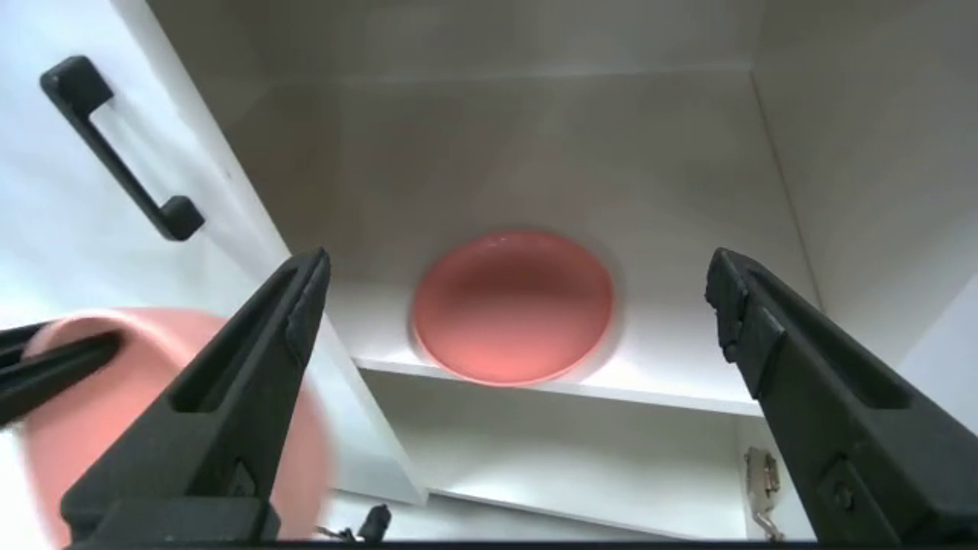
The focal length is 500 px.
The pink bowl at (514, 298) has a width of 16.8 centimeters.
